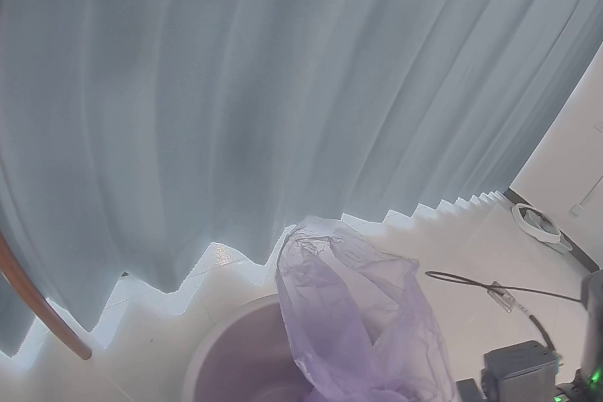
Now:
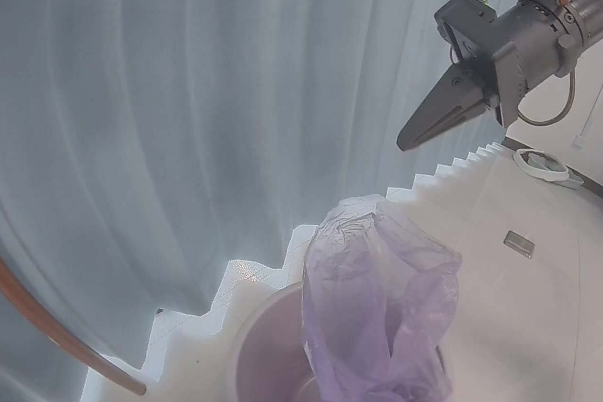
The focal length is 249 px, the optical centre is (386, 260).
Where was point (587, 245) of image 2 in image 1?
[564, 311]
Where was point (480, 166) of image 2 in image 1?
[479, 211]
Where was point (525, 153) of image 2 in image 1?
[523, 209]
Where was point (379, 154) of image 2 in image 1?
[390, 176]
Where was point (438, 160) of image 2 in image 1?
[443, 195]
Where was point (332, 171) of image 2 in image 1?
[341, 180]
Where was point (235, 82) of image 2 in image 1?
[275, 61]
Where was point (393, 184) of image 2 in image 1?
[395, 209]
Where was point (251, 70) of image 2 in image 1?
[295, 54]
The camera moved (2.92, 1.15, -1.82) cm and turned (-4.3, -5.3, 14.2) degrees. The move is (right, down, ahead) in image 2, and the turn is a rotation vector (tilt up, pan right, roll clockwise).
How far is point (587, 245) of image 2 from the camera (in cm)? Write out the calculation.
Same point in image 1: (564, 311)
Lens distortion: too large to triangulate
Estimated depth: about 97.5 cm
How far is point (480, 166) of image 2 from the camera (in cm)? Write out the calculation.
Same point in image 1: (479, 211)
Lens distortion: too large to triangulate
Estimated depth: about 137.0 cm
